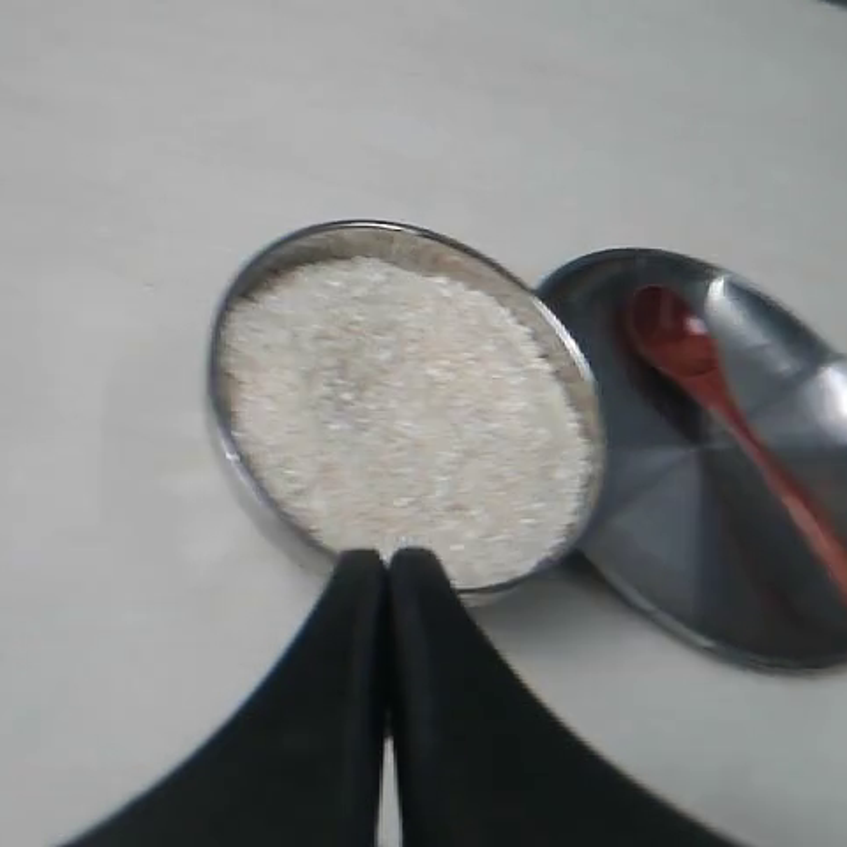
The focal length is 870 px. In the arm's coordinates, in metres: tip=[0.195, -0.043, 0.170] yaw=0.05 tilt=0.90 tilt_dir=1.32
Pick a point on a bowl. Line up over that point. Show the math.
Bowl: at (217, 378)
Where the gripper would land: (175, 743)
Offset right in the image ~ -0.008 m (as if seen from straight overhead; perspective puts the point's pixel right of the landing spot)
Offset up in the image ~ 0.097 m
Image right, in the arm's axes = (cos(yaw), sin(yaw)) = (cos(0.05), sin(0.05)) = (0.999, 0.050)
Image up, in the arm's axes = (-sin(yaw), cos(yaw)) = (-0.050, 0.999)
Move = offset right * image right + offset up * image up = -0.008 * (0.999, 0.050) + 0.097 * (-0.050, 0.999) = (-0.013, 0.097) m
Goal = tip + move = (0.195, -0.043) + (-0.013, 0.097) = (0.182, 0.054) m
Length of the move = sqrt((-0.013)**2 + 0.097**2) = 0.098 m
Lined up before moving (within 0.02 m)? 0.098 >= 0.02, so no
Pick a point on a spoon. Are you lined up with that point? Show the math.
Spoon: at (768, 473)
Where the gripper would land: (175, 743)
Offset right in the image ~ 0.248 m
Offset up in the image ~ 0.122 m
Image right, in the arm's axes = (cos(yaw), sin(yaw)) = (cos(0.05), sin(0.05)) = (0.999, 0.050)
Image up, in the arm's axes = (-sin(yaw), cos(yaw)) = (-0.050, 0.999)
Move = offset right * image right + offset up * image up = 0.248 * (0.999, 0.050) + 0.122 * (-0.050, 0.999) = (0.242, 0.134) m
Goal = tip + move = (0.195, -0.043) + (0.242, 0.134) = (0.437, 0.091) m
Length of the move = sqrt(0.242**2 + 0.134**2) = 0.277 m
Lined up (within 0.02 m)? 0.277 >= 0.02, so no
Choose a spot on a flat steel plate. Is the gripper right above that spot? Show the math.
Flat steel plate: at (830, 397)
Where the gripper would land: (175, 743)
Offset right in the image ~ 0.291 m
Offset up in the image ~ 0.166 m
Image right, in the arm's axes = (cos(yaw), sin(yaw)) = (cos(0.05), sin(0.05)) = (0.999, 0.050)
Image up, in the arm's axes = (-sin(yaw), cos(yaw)) = (-0.050, 0.999)
Move = offset right * image right + offset up * image up = 0.291 * (0.999, 0.050) + 0.166 * (-0.050, 0.999) = (0.282, 0.180) m
Goal = tip + move = (0.195, -0.043) + (0.282, 0.180) = (0.477, 0.137) m
Length of the move = sqrt(0.282**2 + 0.180**2) = 0.335 m
Lined up (within 0.02 m)? 0.335 >= 0.02, so no
